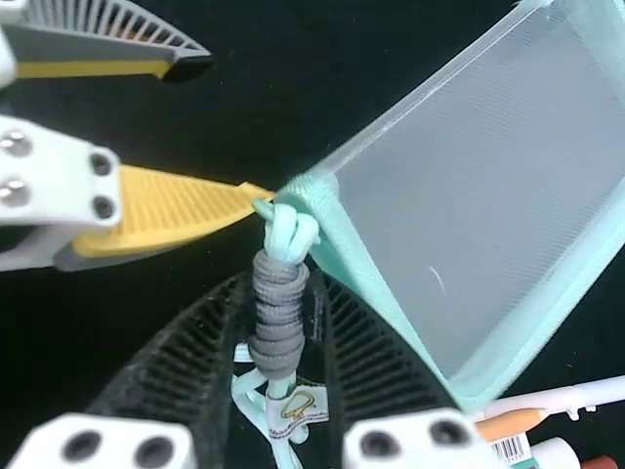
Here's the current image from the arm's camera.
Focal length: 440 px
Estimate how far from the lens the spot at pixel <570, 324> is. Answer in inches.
The camera is 9.4 inches from the spot at pixel <570, 324>.

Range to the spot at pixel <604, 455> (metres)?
0.243 metres.

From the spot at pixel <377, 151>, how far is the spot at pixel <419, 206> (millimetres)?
The distance is about 36 millimetres.

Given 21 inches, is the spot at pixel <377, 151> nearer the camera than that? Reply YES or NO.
YES

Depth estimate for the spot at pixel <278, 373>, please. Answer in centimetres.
13.4 centimetres or so.

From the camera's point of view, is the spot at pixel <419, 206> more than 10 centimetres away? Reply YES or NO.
YES

